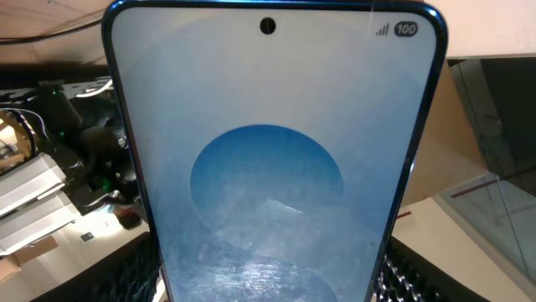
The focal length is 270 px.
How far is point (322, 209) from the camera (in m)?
0.084
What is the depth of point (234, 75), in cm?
6.8
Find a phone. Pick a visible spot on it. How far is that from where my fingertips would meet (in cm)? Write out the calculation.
Where the fingertips would meet: pixel (267, 247), depth: about 9.5 cm
Phone: pixel (274, 91), depth: about 7.0 cm
Ahead = object depth - fingertip depth = 7.0 - 9.5 = -2.5 cm
Right of the fingertips: about 0.2 cm
Down from the fingertips: about -4.9 cm
Distance = sqrt(ahead^2 + right^2 + down^2) = sqrt((-2.5)^2 + 0.2^2 + (-4.9)^2) = 5.5 cm
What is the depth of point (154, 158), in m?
0.078
